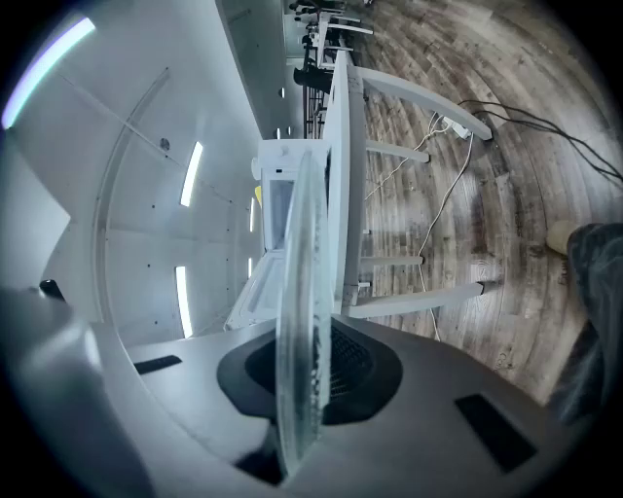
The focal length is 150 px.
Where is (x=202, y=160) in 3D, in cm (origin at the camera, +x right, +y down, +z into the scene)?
(-272.6, -213.2, 283.2)

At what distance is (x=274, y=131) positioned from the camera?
4004 mm

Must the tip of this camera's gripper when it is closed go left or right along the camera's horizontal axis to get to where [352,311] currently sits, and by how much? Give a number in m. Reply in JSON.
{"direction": "right", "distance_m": 0.130}

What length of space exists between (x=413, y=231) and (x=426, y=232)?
154 millimetres

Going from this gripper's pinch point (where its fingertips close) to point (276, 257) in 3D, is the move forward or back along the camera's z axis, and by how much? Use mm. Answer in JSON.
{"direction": "forward", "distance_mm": 448}

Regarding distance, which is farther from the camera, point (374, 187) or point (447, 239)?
point (374, 187)

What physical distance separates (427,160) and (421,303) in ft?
3.156

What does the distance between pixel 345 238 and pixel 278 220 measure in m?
0.333

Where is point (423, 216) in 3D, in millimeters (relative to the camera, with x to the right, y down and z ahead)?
(797, -218, 897)

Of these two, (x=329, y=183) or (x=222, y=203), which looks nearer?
(x=329, y=183)

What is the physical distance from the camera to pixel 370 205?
6.041 ft

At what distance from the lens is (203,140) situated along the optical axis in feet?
8.527

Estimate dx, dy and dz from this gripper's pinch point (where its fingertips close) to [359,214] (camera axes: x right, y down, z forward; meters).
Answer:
(0.126, -0.135, 0.253)

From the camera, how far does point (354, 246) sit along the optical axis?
38.1cm

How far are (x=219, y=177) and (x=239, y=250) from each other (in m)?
2.746

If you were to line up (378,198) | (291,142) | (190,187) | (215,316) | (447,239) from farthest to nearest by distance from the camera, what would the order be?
(215,316) → (190,187) → (378,198) → (447,239) → (291,142)

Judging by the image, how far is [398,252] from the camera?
4.047 feet

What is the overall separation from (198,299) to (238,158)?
4.300 metres

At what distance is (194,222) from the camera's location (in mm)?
3199

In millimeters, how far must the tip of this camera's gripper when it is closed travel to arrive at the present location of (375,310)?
408

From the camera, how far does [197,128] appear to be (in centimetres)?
221.5

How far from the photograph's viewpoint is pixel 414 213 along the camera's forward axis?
3.295ft

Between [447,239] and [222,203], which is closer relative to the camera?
[447,239]

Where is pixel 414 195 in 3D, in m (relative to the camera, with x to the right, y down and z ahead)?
(0.794, -0.398, 0.984)

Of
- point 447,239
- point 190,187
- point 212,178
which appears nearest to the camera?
point 447,239

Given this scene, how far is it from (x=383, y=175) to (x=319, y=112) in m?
2.640

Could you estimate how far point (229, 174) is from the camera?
4.019 m
